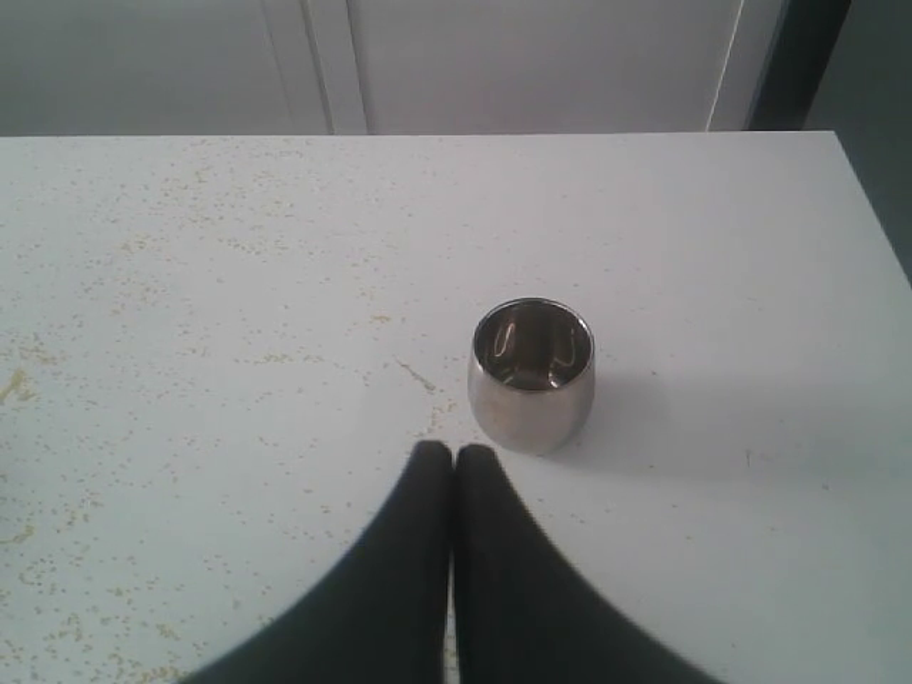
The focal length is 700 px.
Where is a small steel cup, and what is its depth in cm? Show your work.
Location: (533, 345)
Edge pixels: (531, 298), (531, 452)
Span in the image = 452 - 298 = 154 px
Physical span: about 9.1 cm
Depth = focal length * physical span / span in the image = 700 * 9.1 / 154 = 41.4 cm
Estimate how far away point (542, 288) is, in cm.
52.6
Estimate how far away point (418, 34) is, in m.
1.03
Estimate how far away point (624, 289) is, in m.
0.52
